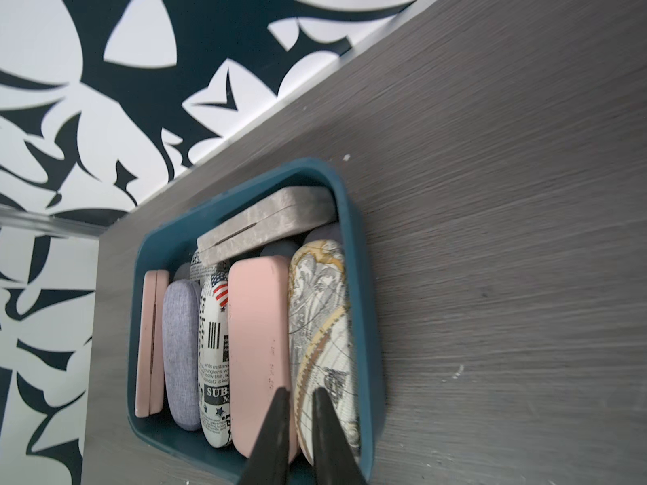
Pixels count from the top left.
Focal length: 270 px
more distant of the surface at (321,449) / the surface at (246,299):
surface at (246,299)
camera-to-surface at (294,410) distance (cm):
21.2
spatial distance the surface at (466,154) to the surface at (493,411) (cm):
18.5
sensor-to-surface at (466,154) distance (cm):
23.7
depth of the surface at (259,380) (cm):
22.7
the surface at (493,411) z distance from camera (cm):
19.9
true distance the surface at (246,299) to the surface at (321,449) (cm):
19.2
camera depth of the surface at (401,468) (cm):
22.5
